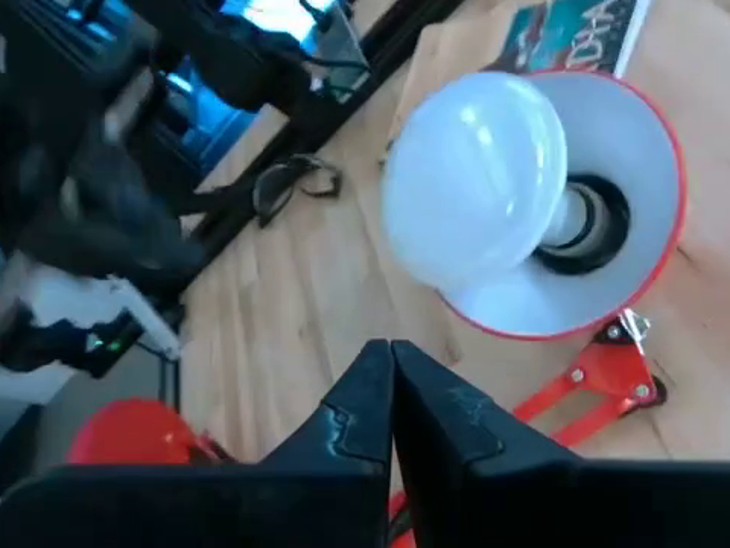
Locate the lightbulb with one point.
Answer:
(476, 181)

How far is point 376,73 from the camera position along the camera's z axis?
553 mm

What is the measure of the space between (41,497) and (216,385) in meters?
0.596

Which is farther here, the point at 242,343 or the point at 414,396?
the point at 242,343

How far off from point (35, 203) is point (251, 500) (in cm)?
23.9

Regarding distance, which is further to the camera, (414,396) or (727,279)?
(727,279)

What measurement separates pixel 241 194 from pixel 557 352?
17.67 inches

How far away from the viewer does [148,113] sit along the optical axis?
10.45 inches

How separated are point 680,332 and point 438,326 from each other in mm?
165

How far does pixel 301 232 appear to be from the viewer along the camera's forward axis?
0.574m

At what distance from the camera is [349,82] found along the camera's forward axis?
571mm

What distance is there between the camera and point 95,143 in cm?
23.4

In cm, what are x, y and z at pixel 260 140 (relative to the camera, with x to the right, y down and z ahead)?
(-15.4, -19.6, 72.4)

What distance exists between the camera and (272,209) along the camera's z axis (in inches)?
24.50

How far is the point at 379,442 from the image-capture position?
2.49 inches

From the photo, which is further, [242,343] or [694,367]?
[242,343]

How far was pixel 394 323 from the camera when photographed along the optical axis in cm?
43.0

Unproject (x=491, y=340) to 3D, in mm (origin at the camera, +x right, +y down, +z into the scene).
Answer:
(91, 48, 360)
